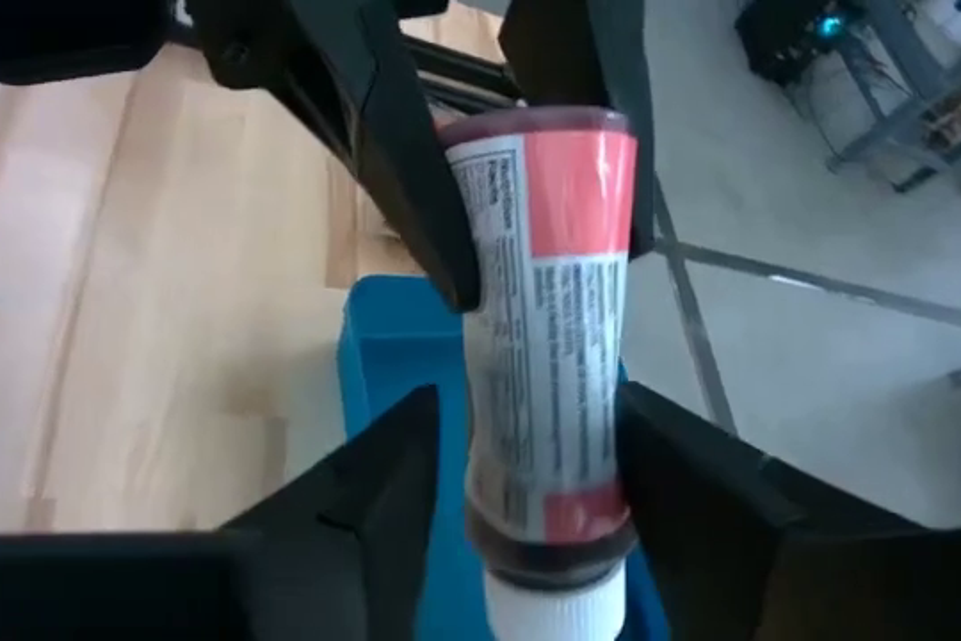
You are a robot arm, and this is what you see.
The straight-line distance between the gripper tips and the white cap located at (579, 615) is 3.6 cm.
